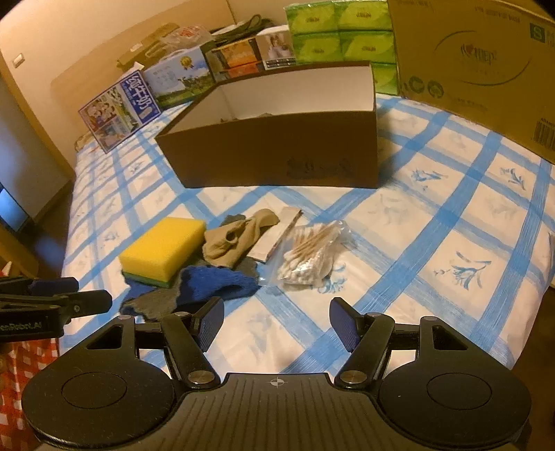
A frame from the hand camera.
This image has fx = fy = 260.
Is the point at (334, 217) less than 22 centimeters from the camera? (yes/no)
no
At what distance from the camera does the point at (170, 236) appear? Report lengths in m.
0.303 meters
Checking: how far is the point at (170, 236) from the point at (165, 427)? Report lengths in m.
0.290 meters
